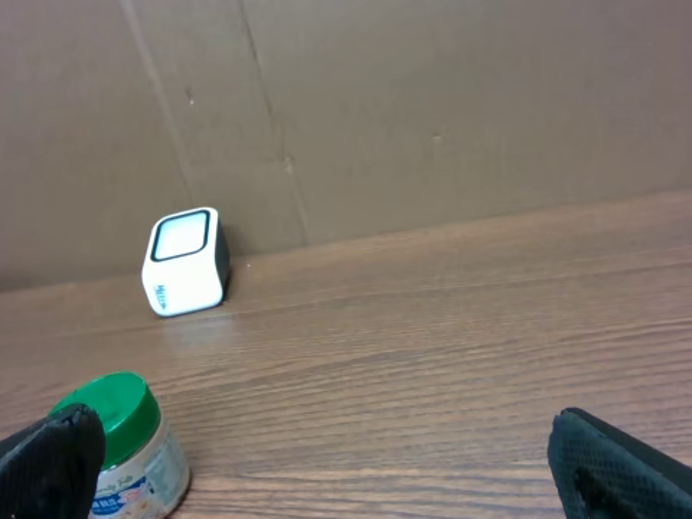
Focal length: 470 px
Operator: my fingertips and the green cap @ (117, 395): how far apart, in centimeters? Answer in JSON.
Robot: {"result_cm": 24.5}
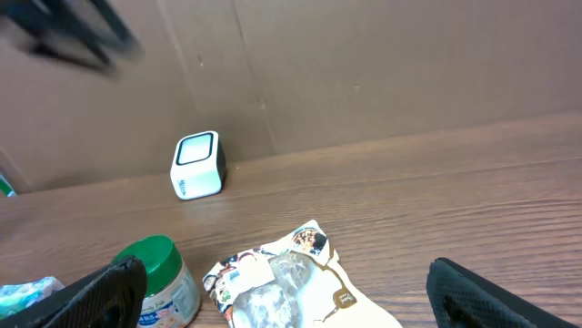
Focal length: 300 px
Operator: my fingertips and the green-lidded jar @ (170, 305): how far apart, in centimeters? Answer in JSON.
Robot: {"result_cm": 24.3}
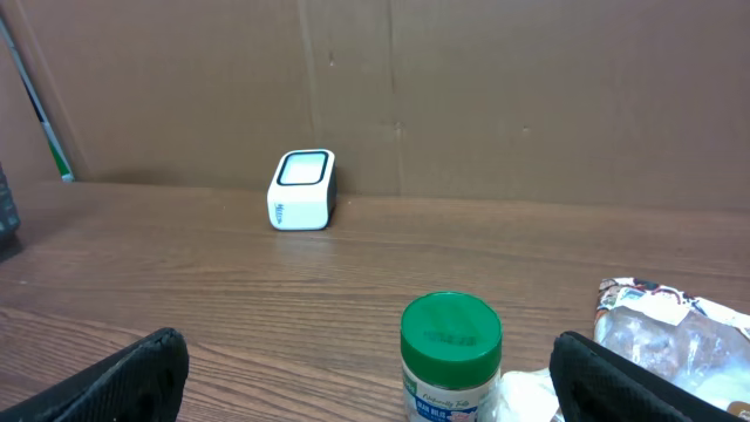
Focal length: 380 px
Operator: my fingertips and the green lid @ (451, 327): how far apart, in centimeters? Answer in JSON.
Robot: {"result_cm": 16.1}
